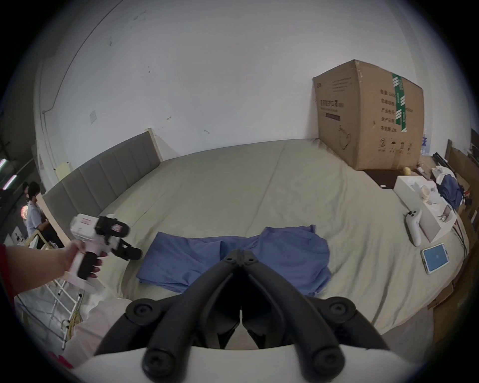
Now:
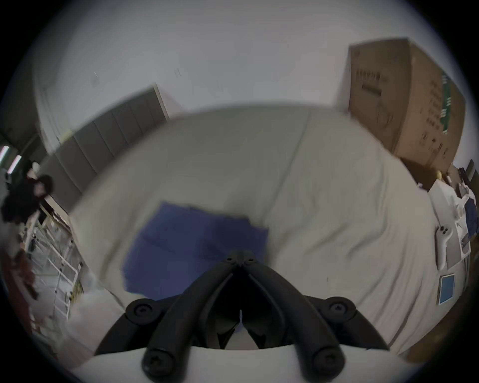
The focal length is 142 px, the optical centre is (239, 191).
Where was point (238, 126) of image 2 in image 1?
[224, 168]
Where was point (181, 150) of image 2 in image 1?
[182, 189]
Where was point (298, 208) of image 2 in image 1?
[267, 218]
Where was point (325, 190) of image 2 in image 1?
[286, 205]
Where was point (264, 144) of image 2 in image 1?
[243, 180]
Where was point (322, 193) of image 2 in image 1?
[284, 207]
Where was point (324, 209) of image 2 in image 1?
[286, 216]
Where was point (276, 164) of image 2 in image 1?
[252, 193]
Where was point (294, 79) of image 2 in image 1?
[268, 121]
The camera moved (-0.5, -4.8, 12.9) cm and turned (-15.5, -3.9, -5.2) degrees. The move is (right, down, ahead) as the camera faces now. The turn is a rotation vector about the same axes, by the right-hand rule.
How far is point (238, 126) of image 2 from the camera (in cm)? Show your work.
Match in image 1: (224, 168)
Lens distortion: too large to triangulate
Depth by eye ~ 46.7 cm
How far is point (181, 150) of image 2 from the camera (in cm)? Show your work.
Match in image 1: (182, 189)
Lens distortion: small
Without the rotation = (182, 189) rotated by (15.5, 3.9, 5.2) degrees = (193, 145)
Shift in x = 193 - 181 = 12 px
Pixels from centre = 193 - 239 = -46 px
Depth = (focal length * move right - pixels from centre * move ahead) / shift = (142 * (-0.5) - (-46) * 12.9) / 12 = (-71 - (-593.4)) / 12 = 522.4 / 12 = 43.5 cm
